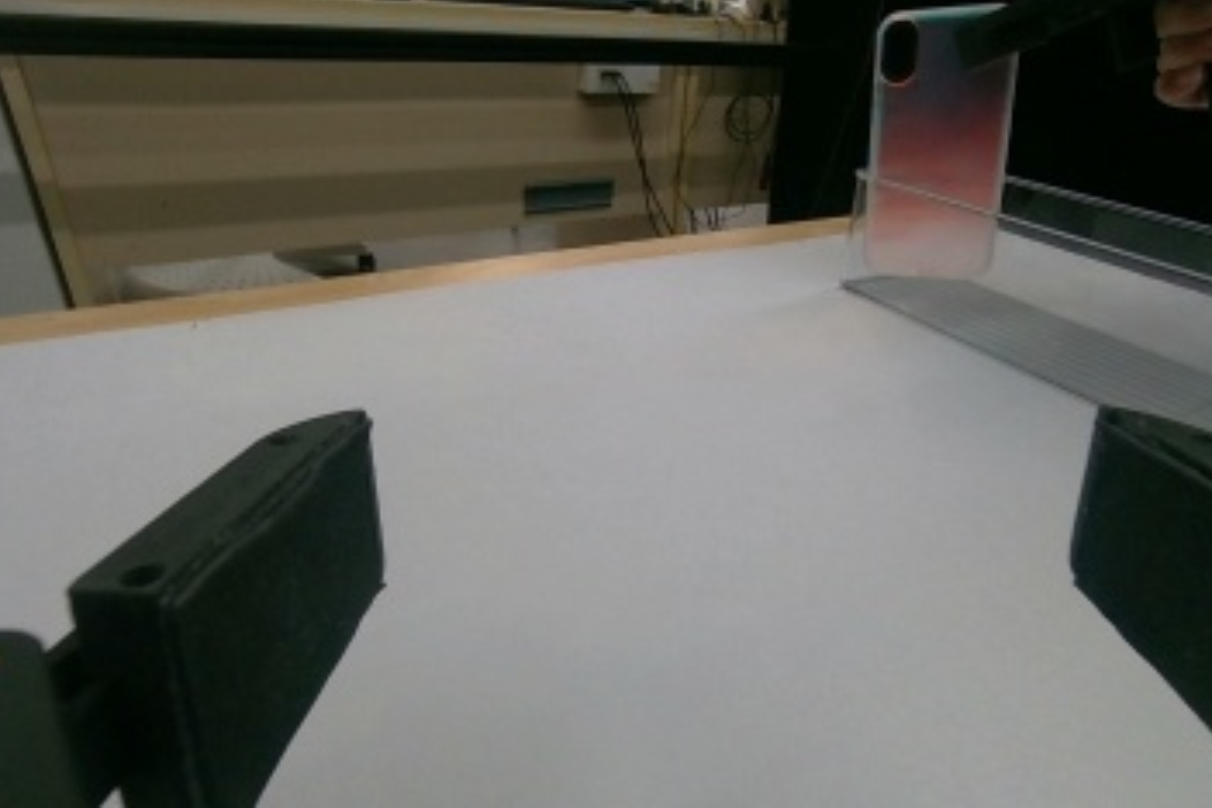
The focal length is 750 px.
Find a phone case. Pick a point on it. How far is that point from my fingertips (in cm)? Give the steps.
Where the fingertips would meet: at (706, 443), depth ≈ 11.4 cm
Phone case: at (940, 101), depth ≈ 40.9 cm
Ahead = object depth - fingertip depth = 40.9 - 11.4 = 29.5 cm
Right of the fingertips ≈ 15.4 cm
Down from the fingertips ≈ -16.7 cm
Total distance = sqrt(ahead^2 + right^2 + down^2) = sqrt(29.5^2 + 15.4^2 + (-16.7)^2) = 37.2 cm
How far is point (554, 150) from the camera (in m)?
1.528
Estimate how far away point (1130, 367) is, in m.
0.392
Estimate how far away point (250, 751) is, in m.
0.064
